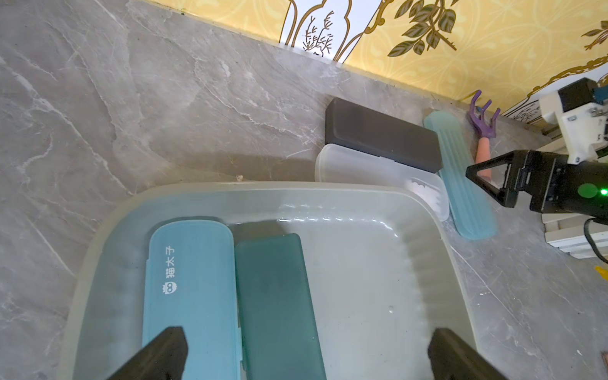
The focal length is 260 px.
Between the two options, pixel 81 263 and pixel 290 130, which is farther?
pixel 290 130

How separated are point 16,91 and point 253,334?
1.042 feet

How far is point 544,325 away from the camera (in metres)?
0.407

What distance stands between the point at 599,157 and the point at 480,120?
0.877 ft

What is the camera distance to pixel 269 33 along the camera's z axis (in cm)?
42.1

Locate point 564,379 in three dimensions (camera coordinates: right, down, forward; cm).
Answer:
(38.9, 26.5, 38.1)

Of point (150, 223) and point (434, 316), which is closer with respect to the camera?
point (150, 223)

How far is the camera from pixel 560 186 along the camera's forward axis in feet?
1.002

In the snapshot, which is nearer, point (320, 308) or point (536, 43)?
point (320, 308)

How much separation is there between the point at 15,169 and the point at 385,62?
20.62 inches

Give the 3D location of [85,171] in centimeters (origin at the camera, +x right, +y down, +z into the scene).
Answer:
(-21.2, -1.7, 25.0)

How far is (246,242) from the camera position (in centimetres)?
25.8

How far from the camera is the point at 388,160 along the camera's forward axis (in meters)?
0.399

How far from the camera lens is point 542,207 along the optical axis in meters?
0.303

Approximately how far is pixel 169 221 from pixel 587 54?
29.63 inches

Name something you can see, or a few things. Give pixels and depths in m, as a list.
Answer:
- light blue case (187, 312): 0.218 m
- dark green case (279, 332): 0.237 m

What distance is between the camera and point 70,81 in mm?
274

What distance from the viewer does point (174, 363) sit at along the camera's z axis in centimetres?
9.2
